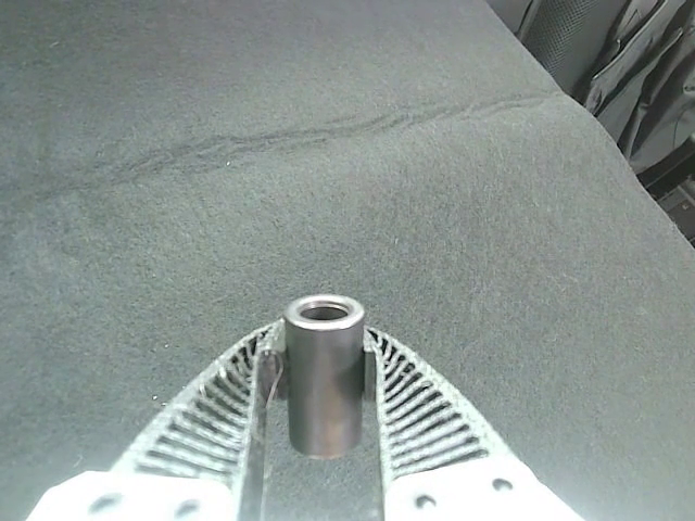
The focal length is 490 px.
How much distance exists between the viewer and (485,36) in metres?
0.466

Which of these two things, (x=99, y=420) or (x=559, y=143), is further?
(x=559, y=143)

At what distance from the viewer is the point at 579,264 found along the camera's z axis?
340mm

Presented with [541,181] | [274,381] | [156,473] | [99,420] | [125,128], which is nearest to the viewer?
[156,473]

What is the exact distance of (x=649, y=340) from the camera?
0.327 metres

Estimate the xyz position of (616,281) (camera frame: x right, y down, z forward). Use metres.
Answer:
(0.189, 0.020, 0.345)

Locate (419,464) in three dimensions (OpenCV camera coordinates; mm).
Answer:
(13, 37, 85)

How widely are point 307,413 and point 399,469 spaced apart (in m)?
0.046

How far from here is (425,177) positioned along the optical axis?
329 mm

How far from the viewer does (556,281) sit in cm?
32.2

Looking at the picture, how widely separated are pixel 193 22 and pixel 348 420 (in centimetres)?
30.8

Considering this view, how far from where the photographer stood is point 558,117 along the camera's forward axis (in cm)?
43.6

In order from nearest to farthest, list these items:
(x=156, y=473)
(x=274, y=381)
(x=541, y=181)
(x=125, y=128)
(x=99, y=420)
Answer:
(x=156, y=473) → (x=274, y=381) → (x=99, y=420) → (x=125, y=128) → (x=541, y=181)

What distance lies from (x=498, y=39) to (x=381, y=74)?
0.563 feet

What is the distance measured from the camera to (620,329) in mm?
322

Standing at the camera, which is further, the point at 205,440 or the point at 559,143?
the point at 559,143

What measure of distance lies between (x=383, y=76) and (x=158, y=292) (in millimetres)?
236

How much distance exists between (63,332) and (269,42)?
23.7 cm

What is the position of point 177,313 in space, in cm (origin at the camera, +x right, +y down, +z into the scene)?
(-7.9, 2.9, 23.5)

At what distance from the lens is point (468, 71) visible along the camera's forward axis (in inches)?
16.58

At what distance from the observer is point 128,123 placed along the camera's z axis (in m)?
0.277

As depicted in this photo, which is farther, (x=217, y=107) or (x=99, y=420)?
(x=217, y=107)

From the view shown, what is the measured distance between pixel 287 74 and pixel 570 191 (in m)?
0.230
